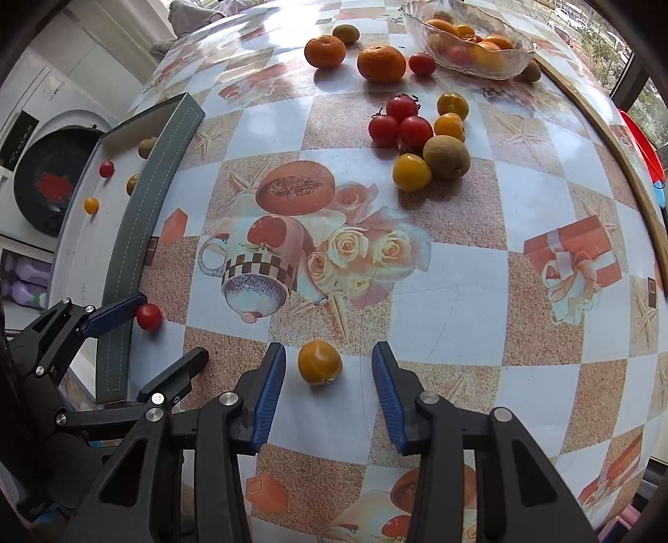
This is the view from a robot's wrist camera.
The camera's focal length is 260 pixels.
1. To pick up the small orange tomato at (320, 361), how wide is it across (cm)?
The small orange tomato at (320, 361): about 2.1 cm.
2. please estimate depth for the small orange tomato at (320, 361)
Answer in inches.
The small orange tomato at (320, 361) sits about 4.6 in away.
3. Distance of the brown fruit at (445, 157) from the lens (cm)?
About 11.5 cm from the camera.
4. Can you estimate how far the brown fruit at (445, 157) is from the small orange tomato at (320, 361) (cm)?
Looks like 12.4 cm.
